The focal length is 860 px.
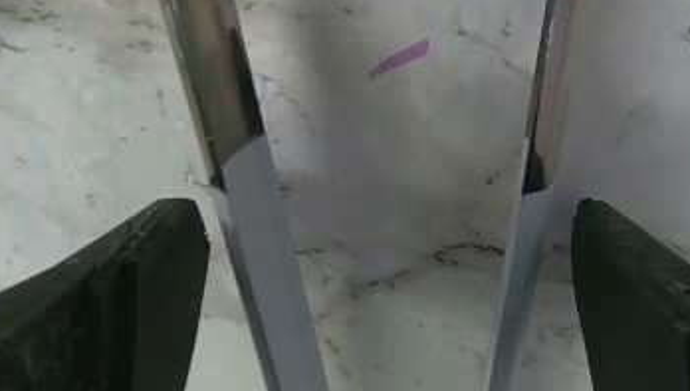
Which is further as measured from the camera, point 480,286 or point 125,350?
point 480,286

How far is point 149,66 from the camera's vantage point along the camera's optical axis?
162 mm

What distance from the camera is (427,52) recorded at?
0.147m

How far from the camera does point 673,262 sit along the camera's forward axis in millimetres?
109

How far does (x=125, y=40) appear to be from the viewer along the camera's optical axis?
161 millimetres

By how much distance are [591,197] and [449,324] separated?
3.9cm

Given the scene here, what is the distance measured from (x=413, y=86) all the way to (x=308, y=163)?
2.6 centimetres

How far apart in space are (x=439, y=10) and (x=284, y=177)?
0.146 feet

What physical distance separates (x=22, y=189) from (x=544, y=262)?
0.348 ft

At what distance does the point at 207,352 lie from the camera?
0.616ft

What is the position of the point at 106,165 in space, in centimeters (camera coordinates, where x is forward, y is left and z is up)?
(17.5, 4.7, 0.6)

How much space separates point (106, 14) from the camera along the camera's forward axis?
160 millimetres

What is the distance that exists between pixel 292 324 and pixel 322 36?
0.168ft

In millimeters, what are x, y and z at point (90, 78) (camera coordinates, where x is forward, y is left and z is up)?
(167, 48, 23)

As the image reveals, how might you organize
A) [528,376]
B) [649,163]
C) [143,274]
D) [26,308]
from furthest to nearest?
[528,376], [649,163], [143,274], [26,308]

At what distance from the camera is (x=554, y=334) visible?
164 mm

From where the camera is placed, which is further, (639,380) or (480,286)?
(480,286)

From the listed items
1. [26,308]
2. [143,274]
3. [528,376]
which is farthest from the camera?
[528,376]

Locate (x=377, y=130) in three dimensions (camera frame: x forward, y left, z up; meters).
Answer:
(0.156, -0.006, 0.012)

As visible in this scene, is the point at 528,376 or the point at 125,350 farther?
the point at 528,376

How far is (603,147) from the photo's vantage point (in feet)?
0.478

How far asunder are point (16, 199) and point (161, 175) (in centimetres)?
3.4

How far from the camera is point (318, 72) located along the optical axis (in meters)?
0.154
